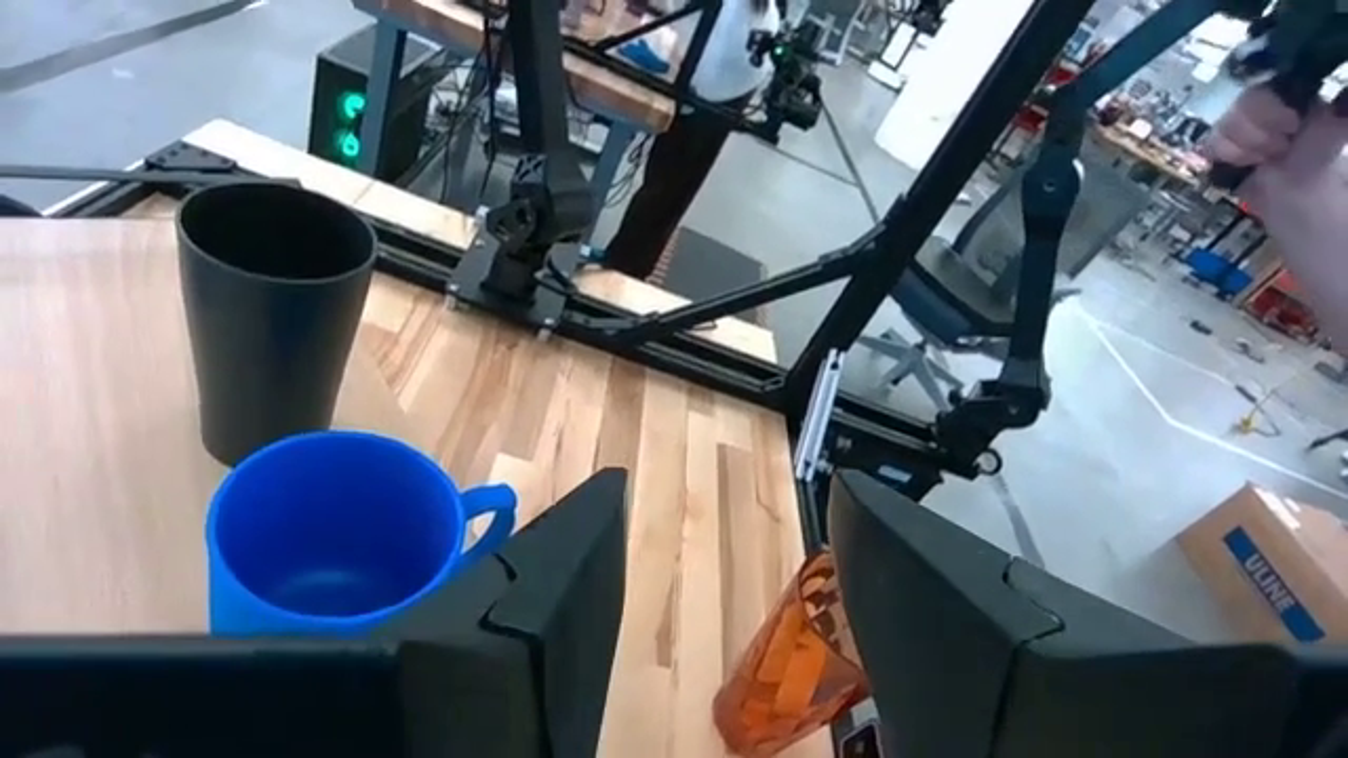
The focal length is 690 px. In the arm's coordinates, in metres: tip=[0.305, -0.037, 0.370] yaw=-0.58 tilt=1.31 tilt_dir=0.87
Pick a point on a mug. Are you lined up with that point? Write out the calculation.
Mug: pixel (340, 535)
Spot straight below the gripper: below the picture
Error right in the picture ≈ -0.088 m
Error up in the picture ≈ 0.124 m
Picture right, in the arm's axes = (cos(yaw), sin(yaw)) = (cos(-0.58), sin(-0.58)) = (0.836, -0.548)
Picture up, in the arm's axes = (-sin(yaw), cos(yaw)) = (0.548, 0.836)
Move = error right × picture right + error up × picture up = -0.088 × (0.836, -0.548) + 0.124 × (0.548, 0.836) = (-0.006, 0.152) m
New position = tip + move = (0.305, -0.037) + (-0.006, 0.152) = (0.299, 0.115) m
Length of the move = √((-0.006)² + 0.152²) = 0.152 m
Lined up (within 0.02 m)? 0.152 ≥ 0.02, so no
